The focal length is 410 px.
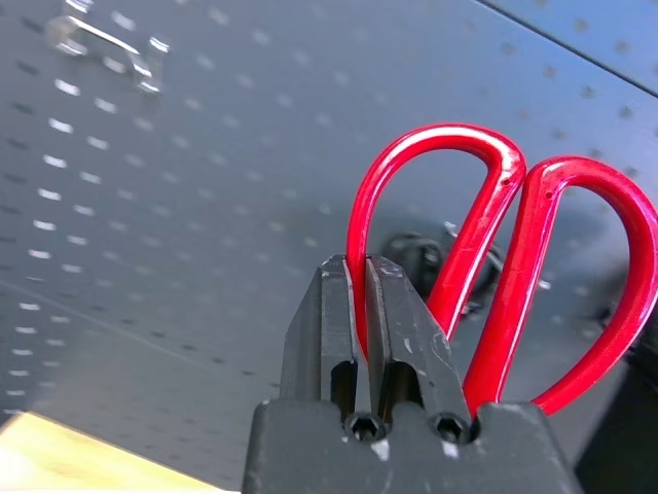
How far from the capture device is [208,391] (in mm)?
309

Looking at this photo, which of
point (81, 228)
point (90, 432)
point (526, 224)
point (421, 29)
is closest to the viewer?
point (526, 224)

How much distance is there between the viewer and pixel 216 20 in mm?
213

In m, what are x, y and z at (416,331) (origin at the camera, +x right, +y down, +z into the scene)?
(0.019, 0.018, 0.086)

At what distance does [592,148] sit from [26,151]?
1.096 feet

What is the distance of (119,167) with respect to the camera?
0.812 feet

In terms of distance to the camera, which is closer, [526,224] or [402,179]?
[526,224]

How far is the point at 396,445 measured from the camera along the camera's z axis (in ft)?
0.193

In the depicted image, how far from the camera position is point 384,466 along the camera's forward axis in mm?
56

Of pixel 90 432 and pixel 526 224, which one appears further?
pixel 90 432

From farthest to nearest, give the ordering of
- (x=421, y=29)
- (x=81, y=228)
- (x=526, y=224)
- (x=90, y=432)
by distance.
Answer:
(x=90, y=432)
(x=81, y=228)
(x=421, y=29)
(x=526, y=224)

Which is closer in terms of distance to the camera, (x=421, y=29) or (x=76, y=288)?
(x=421, y=29)

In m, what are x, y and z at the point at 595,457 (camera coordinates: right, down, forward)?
(0.145, 0.114, 0.219)

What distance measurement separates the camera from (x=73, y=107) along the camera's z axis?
0.772 ft

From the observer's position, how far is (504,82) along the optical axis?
21.7 centimetres

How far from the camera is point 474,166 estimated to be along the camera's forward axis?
23.4cm

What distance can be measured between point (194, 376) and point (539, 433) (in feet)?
0.932

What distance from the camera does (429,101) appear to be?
0.730ft

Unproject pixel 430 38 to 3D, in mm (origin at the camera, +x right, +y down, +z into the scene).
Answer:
(53, -109, 211)

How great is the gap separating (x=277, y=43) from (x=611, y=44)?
0.174m

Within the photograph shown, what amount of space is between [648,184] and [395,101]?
0.506ft

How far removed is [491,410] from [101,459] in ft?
1.211

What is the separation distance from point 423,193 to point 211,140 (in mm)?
129
